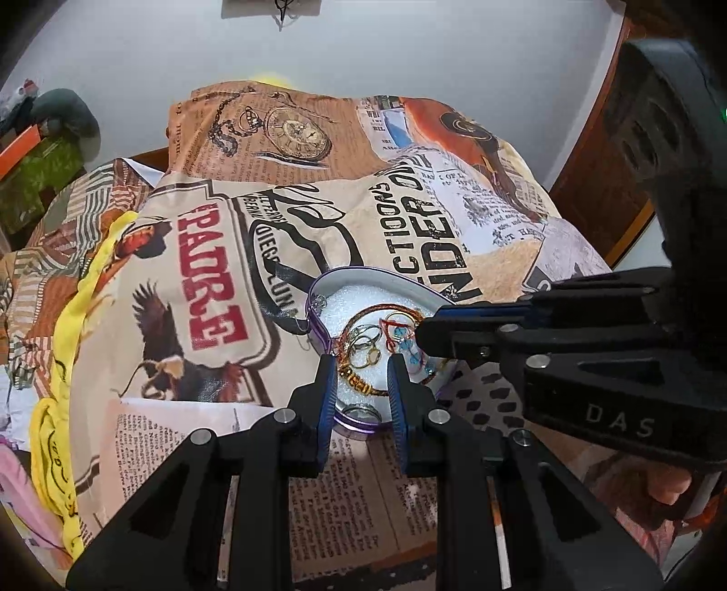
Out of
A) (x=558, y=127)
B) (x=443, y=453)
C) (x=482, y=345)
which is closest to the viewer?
(x=443, y=453)

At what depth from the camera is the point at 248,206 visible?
0.23 meters

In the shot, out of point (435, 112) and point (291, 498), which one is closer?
point (291, 498)

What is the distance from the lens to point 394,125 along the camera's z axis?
0.58 meters

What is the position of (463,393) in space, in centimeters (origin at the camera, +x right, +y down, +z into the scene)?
(6.1, 6.2, 15.8)

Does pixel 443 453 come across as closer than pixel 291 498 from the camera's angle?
Yes

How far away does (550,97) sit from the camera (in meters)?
1.17

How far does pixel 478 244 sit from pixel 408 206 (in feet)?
0.26

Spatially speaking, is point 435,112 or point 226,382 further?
point 435,112

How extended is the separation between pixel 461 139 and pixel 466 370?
1.891ft

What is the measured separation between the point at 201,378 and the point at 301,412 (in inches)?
3.56

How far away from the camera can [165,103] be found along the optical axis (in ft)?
2.61

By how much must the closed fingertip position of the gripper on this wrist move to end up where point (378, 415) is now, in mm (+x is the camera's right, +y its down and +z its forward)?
(7, 26, -1)

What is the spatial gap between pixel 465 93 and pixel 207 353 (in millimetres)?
1634

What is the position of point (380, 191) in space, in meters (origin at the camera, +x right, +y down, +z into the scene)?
(0.016, -0.102, 0.268)

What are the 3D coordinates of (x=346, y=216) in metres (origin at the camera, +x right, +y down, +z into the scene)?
(-0.015, -0.065, 0.233)

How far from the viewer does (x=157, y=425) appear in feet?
0.37

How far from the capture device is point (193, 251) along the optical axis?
0.583 ft

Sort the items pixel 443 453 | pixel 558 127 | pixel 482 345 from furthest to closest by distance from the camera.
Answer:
1. pixel 558 127
2. pixel 482 345
3. pixel 443 453

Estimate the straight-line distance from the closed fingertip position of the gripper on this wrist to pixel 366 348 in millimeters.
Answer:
25

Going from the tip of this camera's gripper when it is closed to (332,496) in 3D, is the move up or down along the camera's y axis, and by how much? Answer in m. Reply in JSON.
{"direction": "down", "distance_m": 0.069}

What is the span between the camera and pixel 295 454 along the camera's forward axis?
0.220ft

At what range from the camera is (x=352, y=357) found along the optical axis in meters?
0.15

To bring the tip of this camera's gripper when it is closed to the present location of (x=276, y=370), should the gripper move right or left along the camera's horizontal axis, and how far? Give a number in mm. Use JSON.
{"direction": "left", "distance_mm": 53}

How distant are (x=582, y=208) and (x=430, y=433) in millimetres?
2163

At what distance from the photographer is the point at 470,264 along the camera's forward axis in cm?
24.0

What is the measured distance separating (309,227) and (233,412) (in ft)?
0.51
